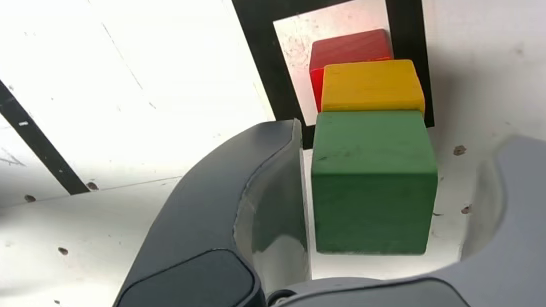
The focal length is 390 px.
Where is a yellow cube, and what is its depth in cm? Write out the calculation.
Pixel: (372, 87)
Edge pixels: (322, 85), (420, 87)
Size in the image = √((420 - 322)² + (87 - 85)²) = 98 px
Physical size ≈ 4.0 cm
Depth = focal length × physical size / size in the image = 390 × 4.0 / 98 = 15.9 cm
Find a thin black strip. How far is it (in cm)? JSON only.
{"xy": [30, 130], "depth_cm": 28.0}
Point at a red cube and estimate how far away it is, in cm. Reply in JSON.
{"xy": [350, 50], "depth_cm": 19.9}
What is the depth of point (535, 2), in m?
0.197
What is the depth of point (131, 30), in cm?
22.7
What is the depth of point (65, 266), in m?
0.382
